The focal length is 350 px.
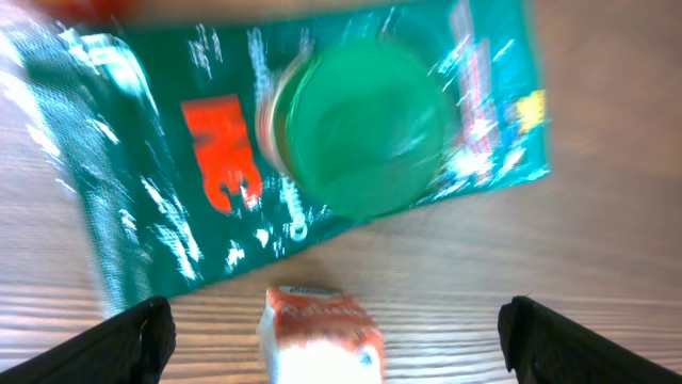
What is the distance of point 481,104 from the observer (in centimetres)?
22.2

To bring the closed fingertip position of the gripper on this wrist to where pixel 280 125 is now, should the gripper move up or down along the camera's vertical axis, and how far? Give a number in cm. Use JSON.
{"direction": "up", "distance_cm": 7.0}

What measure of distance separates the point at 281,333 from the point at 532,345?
9.9 centimetres

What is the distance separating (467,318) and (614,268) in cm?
15.7

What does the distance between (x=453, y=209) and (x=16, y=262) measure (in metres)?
0.252

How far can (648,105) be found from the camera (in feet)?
0.978

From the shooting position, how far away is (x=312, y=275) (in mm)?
217

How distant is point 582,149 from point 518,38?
0.377ft

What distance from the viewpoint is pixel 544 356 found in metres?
0.081

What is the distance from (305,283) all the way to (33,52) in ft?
0.580

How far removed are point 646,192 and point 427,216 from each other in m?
0.226

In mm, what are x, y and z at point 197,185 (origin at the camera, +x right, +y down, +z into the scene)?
(-75, -4, 178)

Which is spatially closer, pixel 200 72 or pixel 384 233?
pixel 200 72

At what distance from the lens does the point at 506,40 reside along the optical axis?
224 mm

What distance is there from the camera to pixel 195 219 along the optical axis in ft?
0.592

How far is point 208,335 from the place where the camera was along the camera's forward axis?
0.658 ft

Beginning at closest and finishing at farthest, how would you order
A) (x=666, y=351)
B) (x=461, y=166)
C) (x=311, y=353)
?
(x=311, y=353), (x=461, y=166), (x=666, y=351)

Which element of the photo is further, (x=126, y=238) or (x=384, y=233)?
(x=384, y=233)

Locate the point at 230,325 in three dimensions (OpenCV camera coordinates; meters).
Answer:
(-0.066, 0.079, 0.204)

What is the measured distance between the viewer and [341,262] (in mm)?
222

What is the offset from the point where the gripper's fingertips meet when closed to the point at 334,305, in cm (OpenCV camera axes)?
(-0.3, 2.5, 8.5)

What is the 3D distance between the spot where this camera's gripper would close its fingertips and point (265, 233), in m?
0.108

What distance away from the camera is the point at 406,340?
24.3 centimetres

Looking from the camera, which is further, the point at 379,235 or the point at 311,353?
the point at 379,235

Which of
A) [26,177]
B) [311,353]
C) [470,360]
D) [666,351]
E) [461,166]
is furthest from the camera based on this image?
[666,351]

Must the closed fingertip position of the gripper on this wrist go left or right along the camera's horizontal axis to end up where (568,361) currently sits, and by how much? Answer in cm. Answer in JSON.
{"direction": "right", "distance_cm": 4.9}

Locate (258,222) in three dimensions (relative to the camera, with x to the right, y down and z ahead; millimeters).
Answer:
(-47, 16, 191)
